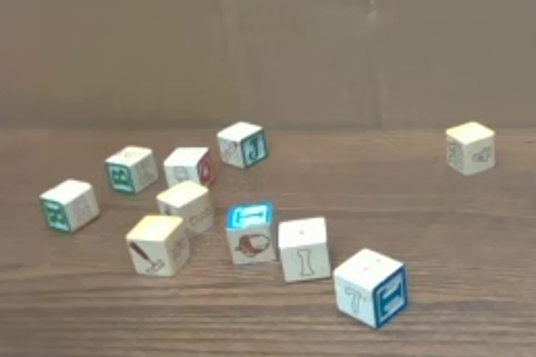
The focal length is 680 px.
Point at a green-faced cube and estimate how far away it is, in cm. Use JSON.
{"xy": [71, 208], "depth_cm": 53.6}
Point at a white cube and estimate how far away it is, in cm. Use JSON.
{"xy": [302, 235], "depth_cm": 43.7}
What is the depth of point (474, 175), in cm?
54.2
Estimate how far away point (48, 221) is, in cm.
54.9
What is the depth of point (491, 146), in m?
0.54
